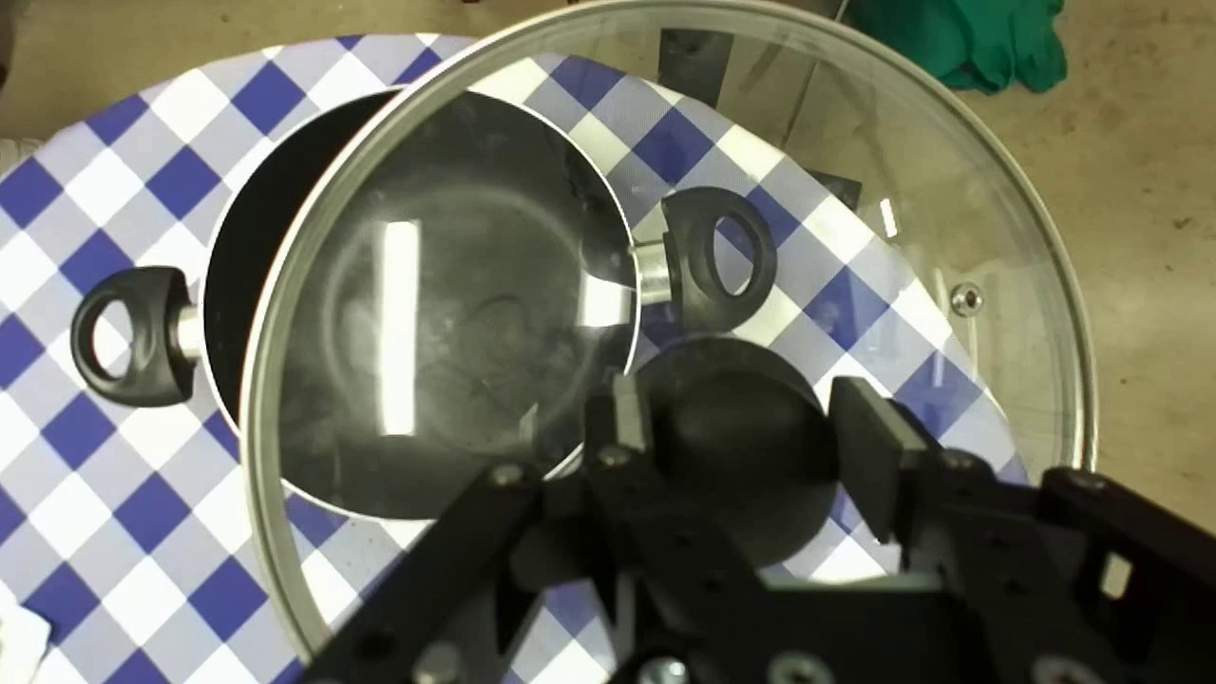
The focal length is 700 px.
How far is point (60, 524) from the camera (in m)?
0.487
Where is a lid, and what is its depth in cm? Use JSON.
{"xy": [926, 229], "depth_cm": 23.4}
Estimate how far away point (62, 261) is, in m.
0.505
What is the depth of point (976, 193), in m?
0.213
